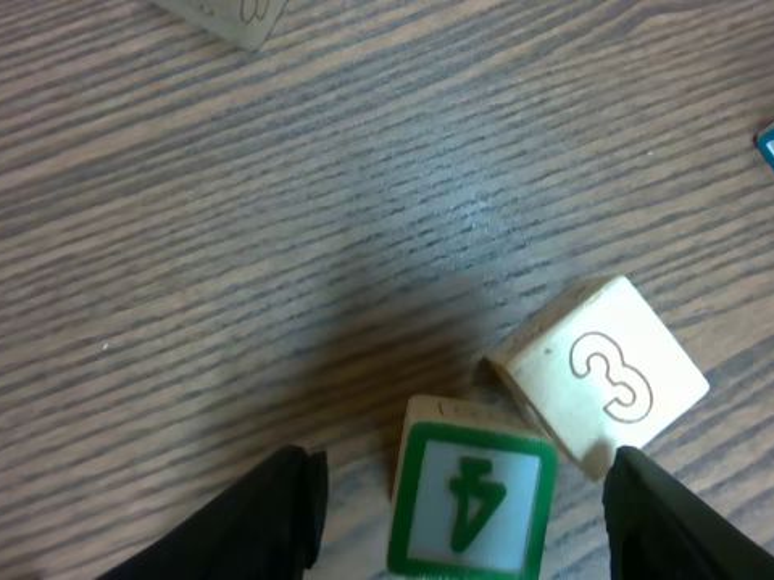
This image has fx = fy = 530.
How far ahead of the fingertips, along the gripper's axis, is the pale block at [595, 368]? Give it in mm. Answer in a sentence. That'd be 14 mm.
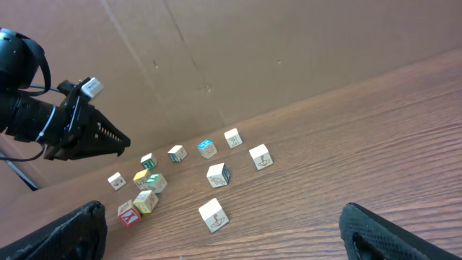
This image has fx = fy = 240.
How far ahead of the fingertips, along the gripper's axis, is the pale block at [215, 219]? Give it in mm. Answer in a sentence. That'd be 177 mm.
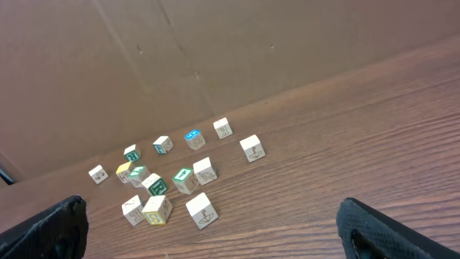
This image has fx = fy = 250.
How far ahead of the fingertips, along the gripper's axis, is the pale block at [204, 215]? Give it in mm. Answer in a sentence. That'd be 178 mm.
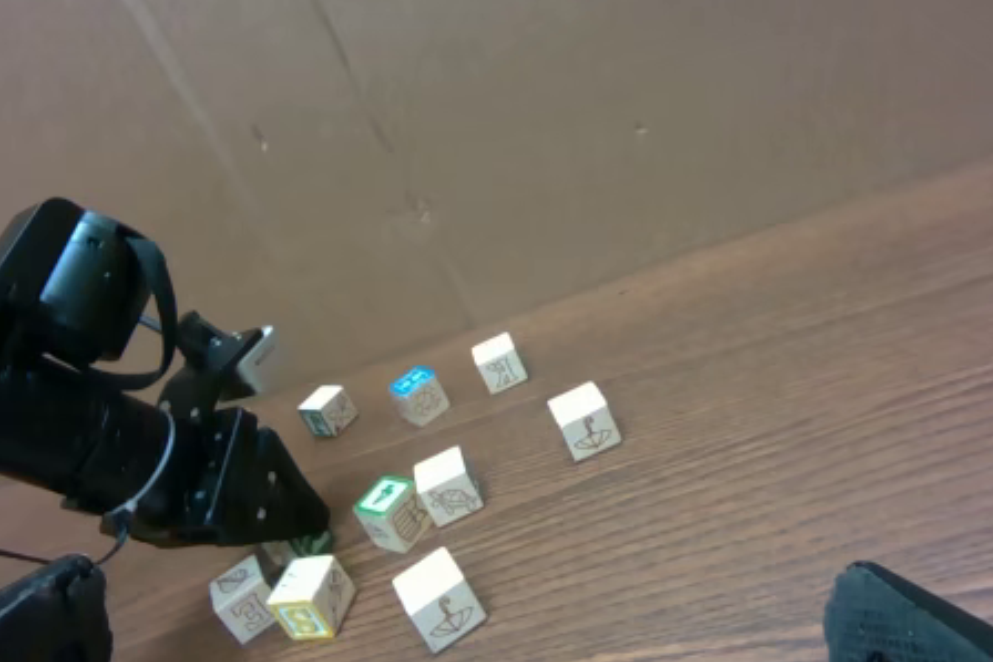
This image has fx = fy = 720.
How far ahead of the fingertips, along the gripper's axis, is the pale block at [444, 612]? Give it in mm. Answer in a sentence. That'd be 177 mm.
